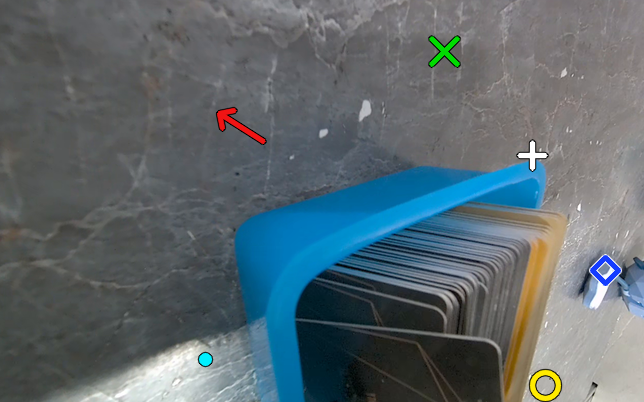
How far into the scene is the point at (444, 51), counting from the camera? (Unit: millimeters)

approx. 121 millimetres

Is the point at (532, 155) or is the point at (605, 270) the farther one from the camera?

the point at (605, 270)

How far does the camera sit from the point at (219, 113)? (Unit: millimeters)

approx. 85 millimetres

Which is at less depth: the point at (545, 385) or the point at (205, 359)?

the point at (205, 359)

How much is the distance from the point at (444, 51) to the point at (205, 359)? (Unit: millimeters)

approx. 121 millimetres

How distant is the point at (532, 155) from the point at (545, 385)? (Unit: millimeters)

approx. 309 millimetres

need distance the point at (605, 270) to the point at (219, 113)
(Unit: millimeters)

approx. 387 millimetres

